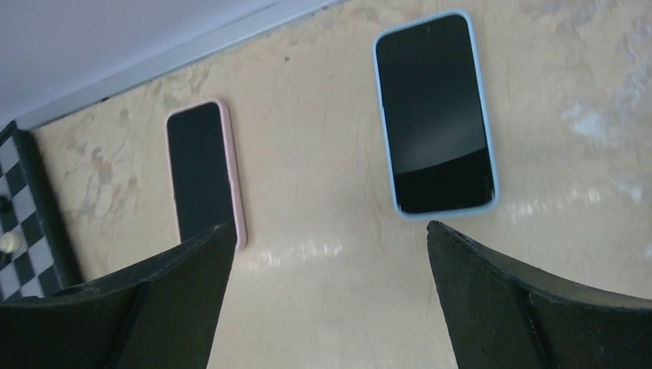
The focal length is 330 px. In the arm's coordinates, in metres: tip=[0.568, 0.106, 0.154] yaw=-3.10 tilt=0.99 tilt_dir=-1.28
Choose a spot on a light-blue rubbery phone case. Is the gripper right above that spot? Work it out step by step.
Light-blue rubbery phone case: pixel (447, 214)
Going straight down, the gripper lands at: (388, 241)
Offset right in the picture ≈ 0.047 m
Offset up in the picture ≈ 0.019 m
Picture right, in the arm's axes = (cos(yaw), sin(yaw)) = (cos(-3.10), sin(-3.10)) = (-0.999, -0.042)
Picture up, in the arm's axes = (-sin(yaw), cos(yaw)) = (0.042, -0.999)
Move = offset right × picture right + offset up × picture up = 0.047 × (-0.999, -0.042) + 0.019 × (0.042, -0.999) = (-0.046, -0.021) m
New position = tip + move = (0.568, 0.106) + (-0.046, -0.021) = (0.522, 0.085) m
Length of the move = √((-0.046)² + (-0.021)²) = 0.051 m
Lined up (within 0.02 m)? 0.051 ≥ 0.02, so no
